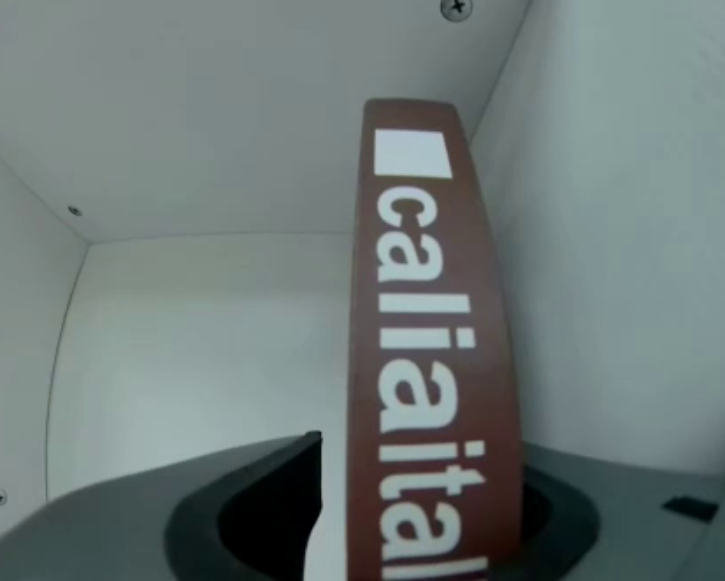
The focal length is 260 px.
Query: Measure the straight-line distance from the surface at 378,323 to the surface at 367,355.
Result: approximately 0.8 cm
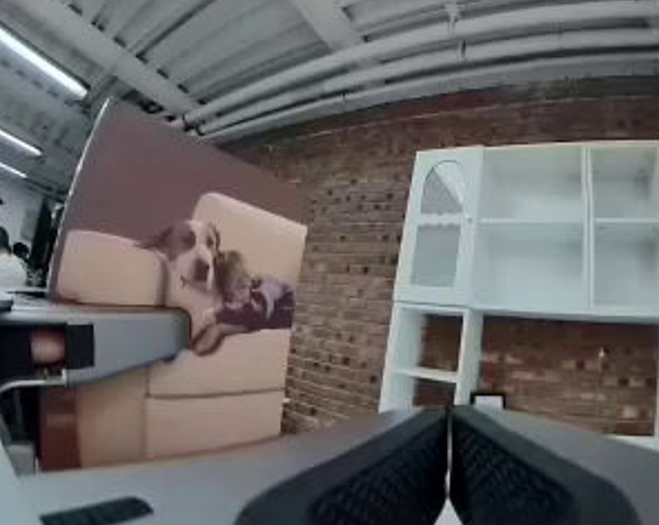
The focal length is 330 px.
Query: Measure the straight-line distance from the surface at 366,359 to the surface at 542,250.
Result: approximately 98.7 cm
